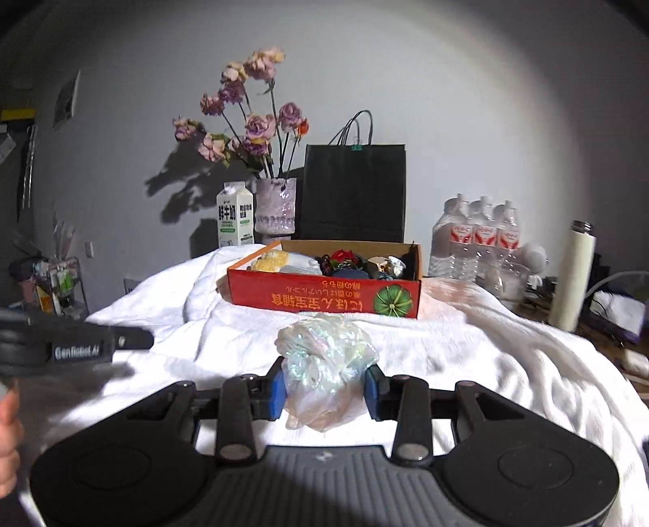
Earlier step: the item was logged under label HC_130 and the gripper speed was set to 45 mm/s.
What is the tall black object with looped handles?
A paper shopping bag

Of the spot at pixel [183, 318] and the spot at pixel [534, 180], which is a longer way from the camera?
spot at pixel [534, 180]

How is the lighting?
Dim, with a bright spotlight-like glow

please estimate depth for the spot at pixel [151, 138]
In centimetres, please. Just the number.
95.6

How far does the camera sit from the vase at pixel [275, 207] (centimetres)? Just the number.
74.1

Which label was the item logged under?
The item was logged under label HC_130.

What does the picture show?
A black robotic gripper faces a crumpled, shiny plastic bundle on a white cloth, with a red cardboard box, flowers, a black bag and bottles behind it.

